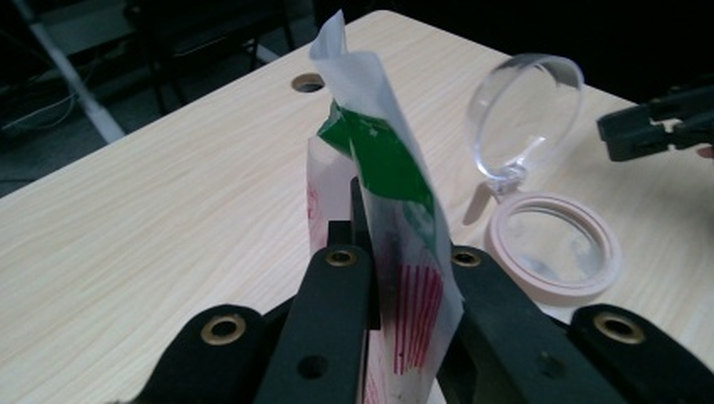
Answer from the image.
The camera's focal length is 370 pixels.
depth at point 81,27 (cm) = 125.7
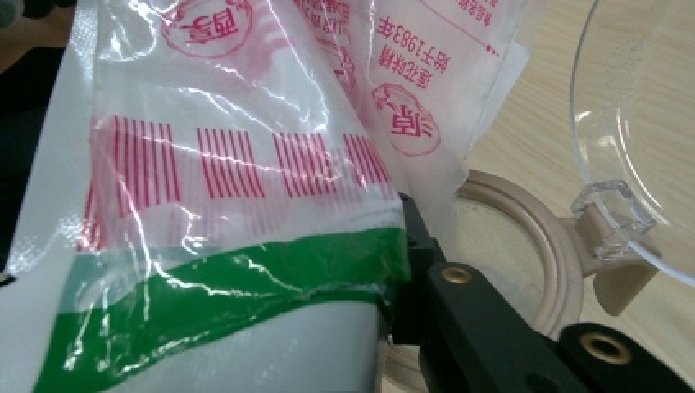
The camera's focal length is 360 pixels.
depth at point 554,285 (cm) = 10.0
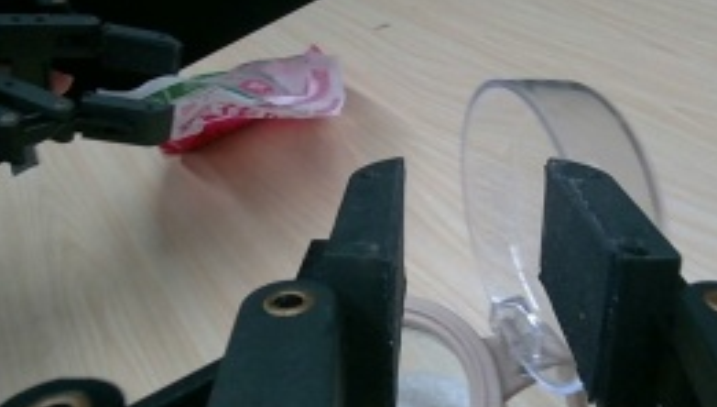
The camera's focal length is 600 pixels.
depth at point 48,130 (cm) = 28.5
